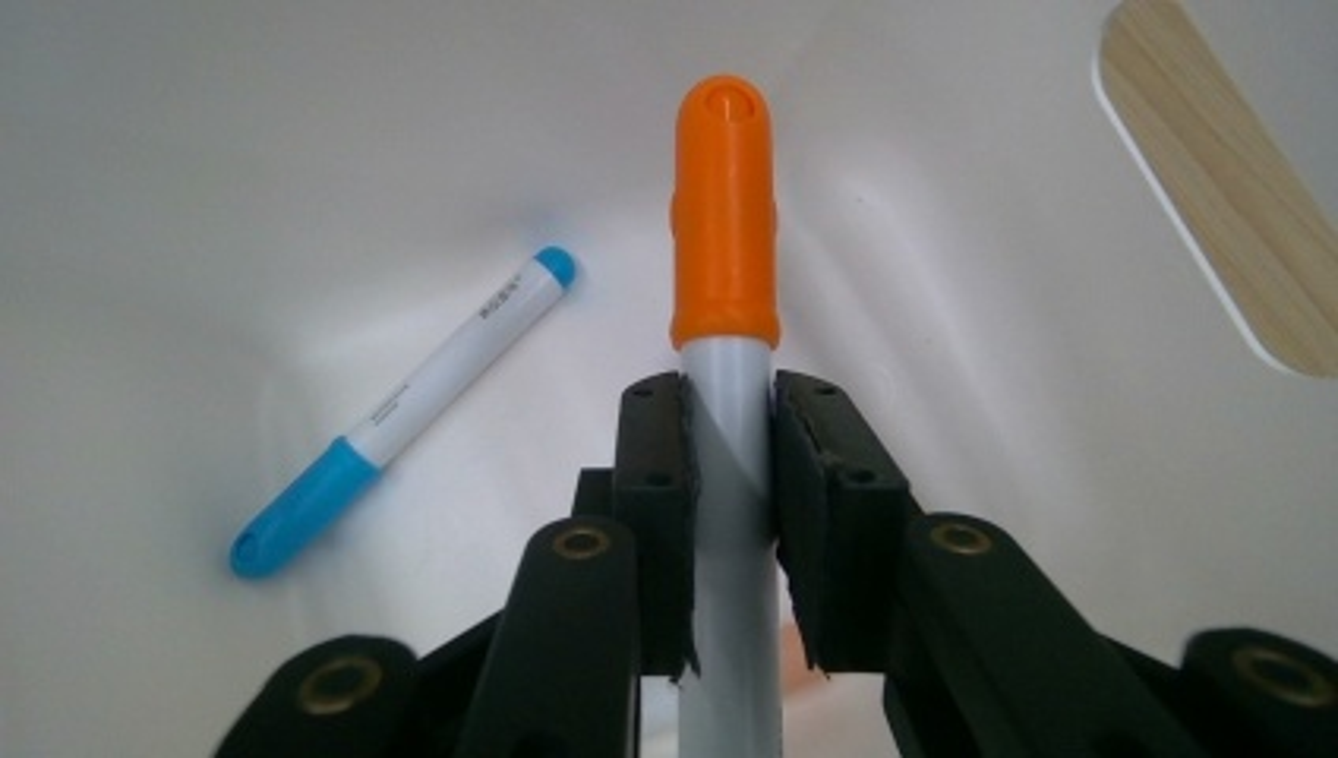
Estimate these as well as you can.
Would the blue marker at (x=402, y=409) be in the half of this photo touching the neighbouring image if the neighbour went on the right?
[A] no
[B] yes
[A]
Tap the blue marker at (x=402, y=409) on its left side, camera view. Does the blue marker at (x=402, y=409) end up farther or closer, relative to the orange marker at (x=727, y=222)?
[A] closer
[B] farther
[A]
Considering only the orange marker at (x=727, y=222) and the blue marker at (x=402, y=409), is the orange marker at (x=727, y=222) in the foreground or the background?
[A] the foreground
[B] the background
[A]
With two side-by-side cameras at this spot, which would have the smaller pixel offset between views: the orange marker at (x=727, y=222) or the blue marker at (x=402, y=409)?
[A] the blue marker
[B] the orange marker
[A]
